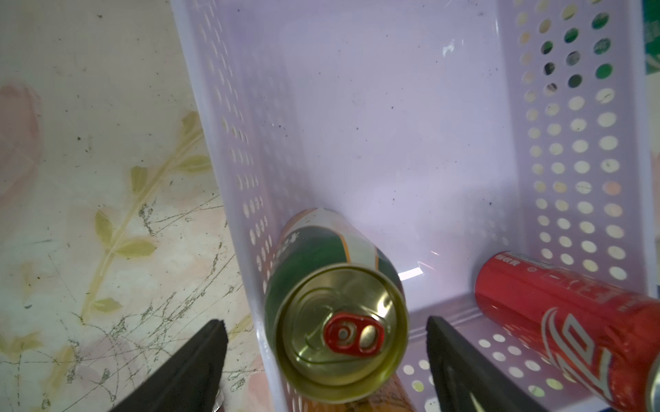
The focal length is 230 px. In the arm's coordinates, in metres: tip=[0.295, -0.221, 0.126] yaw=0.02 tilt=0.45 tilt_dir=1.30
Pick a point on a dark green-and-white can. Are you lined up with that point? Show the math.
Dark green-and-white can: at (339, 321)
Spot straight below the gripper: (325, 331)
Offset right in the picture ≈ 0.004 m
Offset up in the picture ≈ 0.007 m
Picture right, in the arm's axes = (cos(yaw), sin(yaw)) = (cos(0.02), sin(0.02)) = (1.000, 0.020)
Picture up, in the arm's axes = (-sin(yaw), cos(yaw)) = (-0.020, 1.000)
Move = offset right × picture right + offset up × picture up = 0.004 × (1.000, 0.020) + 0.007 × (-0.020, 1.000) = (0.004, 0.007) m
New position = tip + move = (0.295, -0.221) + (0.004, 0.007) = (0.299, -0.214) m
Length of the move = √(0.004² + 0.007²) = 0.008 m
Lined up (within 0.02 m)? 0.008 < 0.02, so yes
